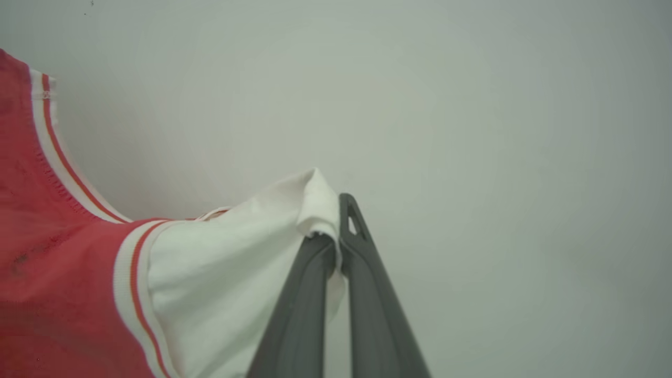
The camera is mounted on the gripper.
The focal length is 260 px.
The surface at (489, 49) closer than 40 centimeters to the lens? Return a boolean. -> True
how far between the surface at (527, 161) and the surface at (473, 194)
Use a full sentence. -> The segment joining the surface at (527, 161) and the surface at (473, 194) has a length of 6.8 centimeters.
distance the surface at (578, 44) and the surface at (300, 28)
Use a full sentence. -> The straight-line distance between the surface at (578, 44) and the surface at (300, 28) is 30.0 centimeters.
Give the 3D distance separating the surface at (501, 164) and the surface at (489, 49). Use a full sentence. -> Taking depth into account, the surface at (501, 164) and the surface at (489, 49) are 12.7 centimeters apart.
What is the distance between the camera and the surface at (527, 161)? Use a full sentence. -> The range from the camera to the surface at (527, 161) is 28.8 centimeters.
Is the surface at (578, 44) less than 10 centimeters from the camera? Return a boolean. -> False
